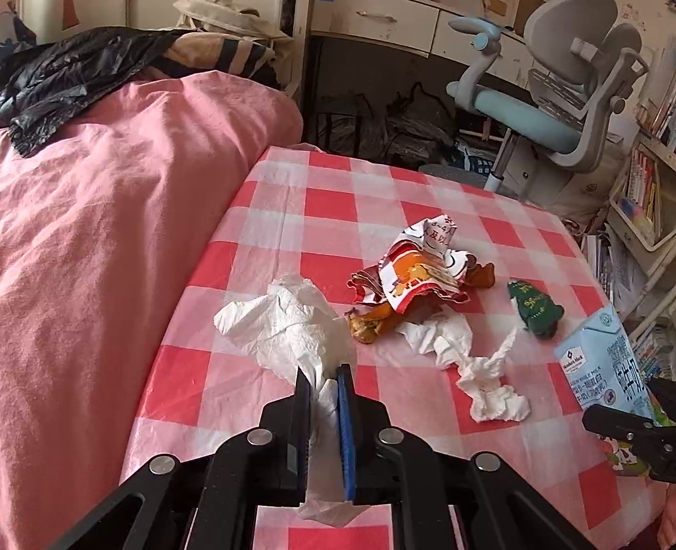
Prompt: how much further is pixel <91, 419> than pixel <280, 450> from the cam
A) 0.10 meters
B) 0.03 meters
C) 0.19 meters
D) 0.06 meters
Response: D

